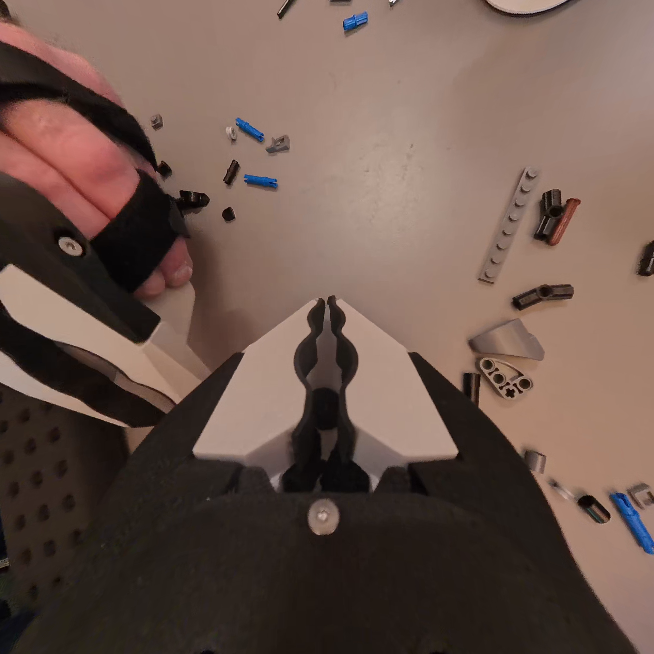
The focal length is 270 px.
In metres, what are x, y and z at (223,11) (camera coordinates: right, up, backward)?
(-0.079, 0.241, -0.209)

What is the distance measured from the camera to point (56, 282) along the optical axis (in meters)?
0.081

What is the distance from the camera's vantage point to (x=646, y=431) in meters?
0.125

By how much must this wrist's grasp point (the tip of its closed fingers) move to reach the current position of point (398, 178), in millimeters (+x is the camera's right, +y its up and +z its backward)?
(43, 74, -12)

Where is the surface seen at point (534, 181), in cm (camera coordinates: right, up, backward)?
(10.9, 7.6, -14.4)

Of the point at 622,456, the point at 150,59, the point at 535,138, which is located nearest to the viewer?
the point at 622,456

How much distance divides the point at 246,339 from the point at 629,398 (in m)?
0.201

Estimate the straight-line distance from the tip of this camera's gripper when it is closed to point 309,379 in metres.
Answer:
0.049

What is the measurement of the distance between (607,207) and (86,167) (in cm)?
23.1

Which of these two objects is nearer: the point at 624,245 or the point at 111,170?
the point at 111,170

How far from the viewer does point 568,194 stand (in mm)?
142

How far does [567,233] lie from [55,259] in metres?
0.211

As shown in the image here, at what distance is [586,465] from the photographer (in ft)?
0.423

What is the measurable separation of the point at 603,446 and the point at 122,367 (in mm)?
215

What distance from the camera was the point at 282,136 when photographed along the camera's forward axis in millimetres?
182

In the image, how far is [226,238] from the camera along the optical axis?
0.189 metres

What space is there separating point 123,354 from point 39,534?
17.6 cm

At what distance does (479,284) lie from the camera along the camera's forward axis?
148 mm

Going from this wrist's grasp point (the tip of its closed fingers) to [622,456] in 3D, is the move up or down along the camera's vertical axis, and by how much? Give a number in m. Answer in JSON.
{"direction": "down", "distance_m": 0.074}

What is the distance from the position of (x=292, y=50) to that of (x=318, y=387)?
0.757 ft

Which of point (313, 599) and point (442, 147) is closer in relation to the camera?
point (313, 599)

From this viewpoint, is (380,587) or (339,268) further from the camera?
(339,268)

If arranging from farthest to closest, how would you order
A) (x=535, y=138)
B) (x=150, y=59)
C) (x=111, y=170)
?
(x=150, y=59) → (x=535, y=138) → (x=111, y=170)

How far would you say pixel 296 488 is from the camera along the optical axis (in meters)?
0.159

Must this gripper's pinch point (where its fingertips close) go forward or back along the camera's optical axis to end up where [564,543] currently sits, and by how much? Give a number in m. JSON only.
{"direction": "back", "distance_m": 0.103}

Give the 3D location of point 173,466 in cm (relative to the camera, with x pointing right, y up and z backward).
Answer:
(-3.4, -3.1, -6.1)

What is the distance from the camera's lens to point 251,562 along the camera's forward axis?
0.044m
